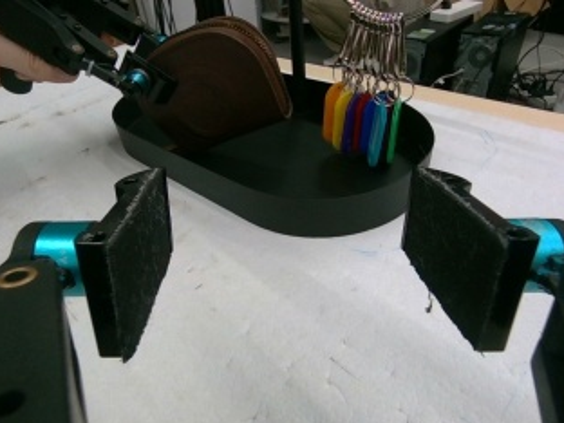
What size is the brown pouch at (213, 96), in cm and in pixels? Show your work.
Actual size ~ 8.0 cm
Opposite edges: (188, 29), (229, 137)
Apparent size = sqrt((229 - 188)**2 + (137 - 29)**2) = 116 px
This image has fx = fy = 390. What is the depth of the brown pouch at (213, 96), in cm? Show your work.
Depth = focal length * actual size / apparent size = 390 * 8.0 / 116 = 26.9 cm
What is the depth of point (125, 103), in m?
0.384
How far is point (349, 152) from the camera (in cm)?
29.5
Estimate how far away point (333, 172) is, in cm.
28.9
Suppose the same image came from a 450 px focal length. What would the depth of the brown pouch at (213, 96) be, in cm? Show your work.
Depth = focal length * actual size / apparent size = 450 * 8.0 / 116 = 31.0 cm
